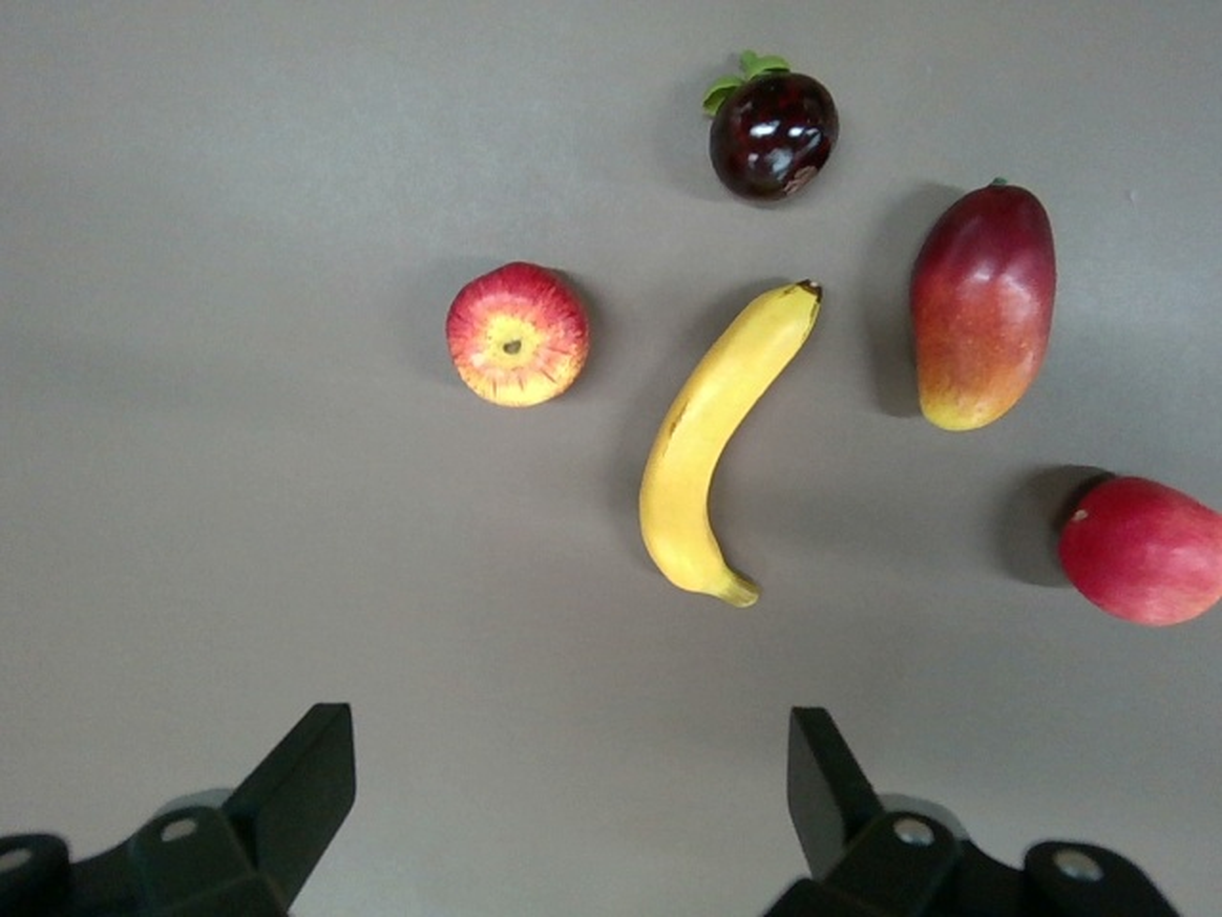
What's the minimum gripper opening that fits around the apple at (516, 323)? Roughly is fine. Answer: 7 centimeters
Give me the depth of the apple at (516, 323). Roughly is fine. Answer: 36 centimeters
